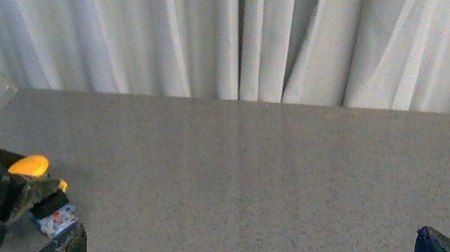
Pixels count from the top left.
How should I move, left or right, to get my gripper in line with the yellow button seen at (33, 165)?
left
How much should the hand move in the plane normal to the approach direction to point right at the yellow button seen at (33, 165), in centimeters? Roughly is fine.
left: 18, down: 13
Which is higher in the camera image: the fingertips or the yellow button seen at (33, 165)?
the yellow button seen at (33, 165)
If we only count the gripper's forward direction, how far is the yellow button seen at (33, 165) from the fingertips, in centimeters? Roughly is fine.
23
